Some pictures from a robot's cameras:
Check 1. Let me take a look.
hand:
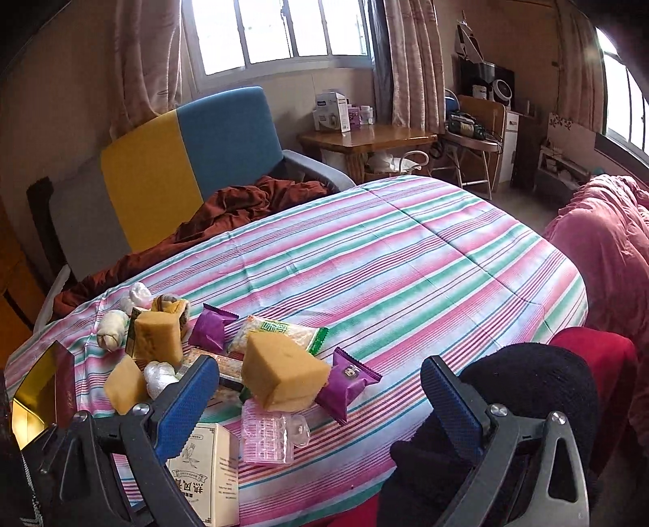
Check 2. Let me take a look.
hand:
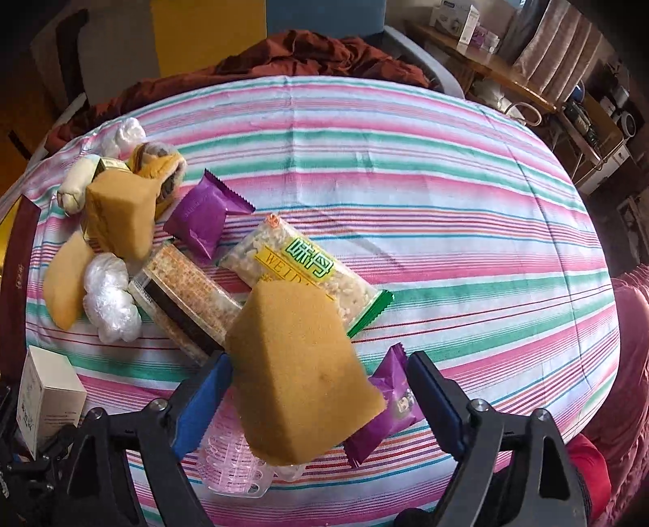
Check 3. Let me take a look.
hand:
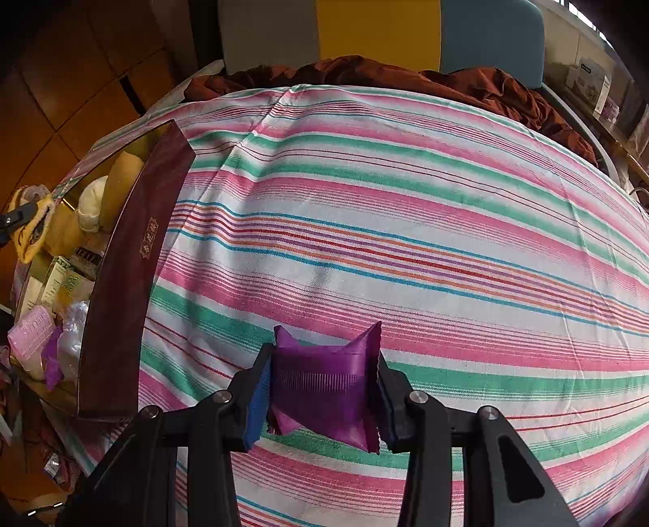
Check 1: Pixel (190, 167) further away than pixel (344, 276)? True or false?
True.
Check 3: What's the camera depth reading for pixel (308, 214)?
Approx. 0.166 meters.
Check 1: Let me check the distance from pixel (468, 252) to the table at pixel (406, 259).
Approx. 0.115 meters.
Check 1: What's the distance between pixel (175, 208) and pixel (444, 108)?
Approx. 1.621 meters.
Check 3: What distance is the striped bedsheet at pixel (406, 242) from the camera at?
Approx. 0.150 meters.
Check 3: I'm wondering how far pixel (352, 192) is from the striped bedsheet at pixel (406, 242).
Approx. 0.055 meters.
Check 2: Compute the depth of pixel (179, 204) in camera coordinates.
Approx. 0.158 meters.
